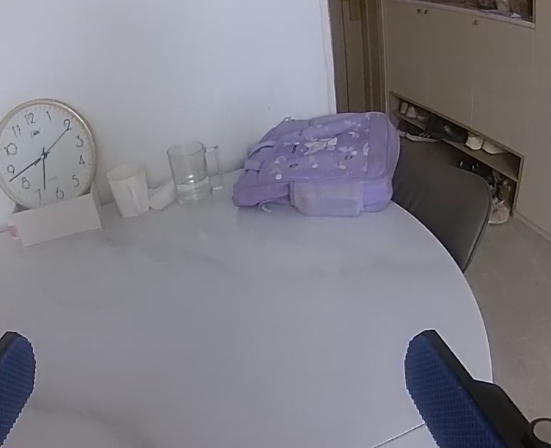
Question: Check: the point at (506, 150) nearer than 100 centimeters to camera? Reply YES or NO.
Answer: NO

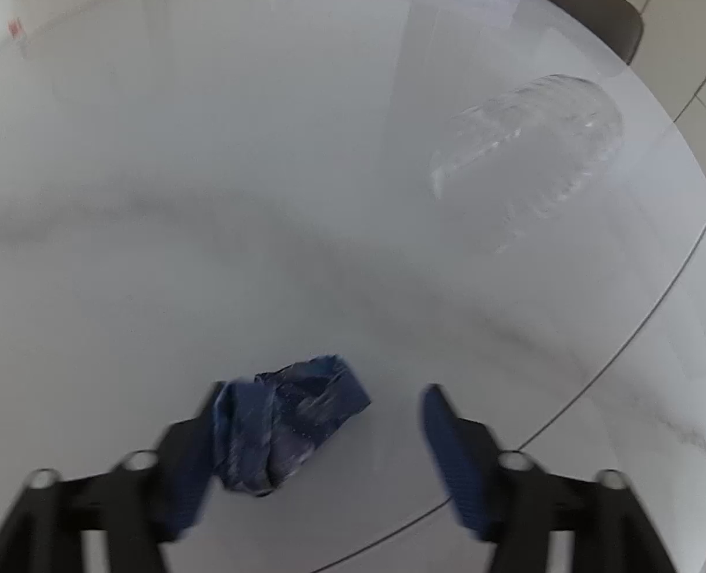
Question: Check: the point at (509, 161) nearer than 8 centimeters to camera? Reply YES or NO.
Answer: NO

